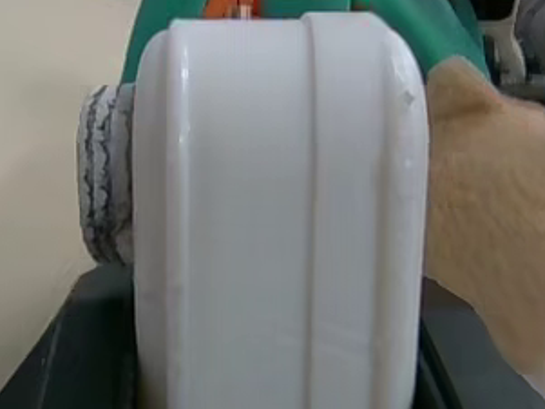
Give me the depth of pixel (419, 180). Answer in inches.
2.6 in from the camera.
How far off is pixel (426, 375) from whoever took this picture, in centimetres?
Its depth is about 6.7 cm.
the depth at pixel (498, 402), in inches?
Roughly 2.5 in.
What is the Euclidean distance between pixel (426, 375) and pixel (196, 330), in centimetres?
Estimated: 2.2 cm.
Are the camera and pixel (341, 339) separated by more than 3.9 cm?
yes
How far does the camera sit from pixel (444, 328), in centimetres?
Somewhere near 7.3 cm.
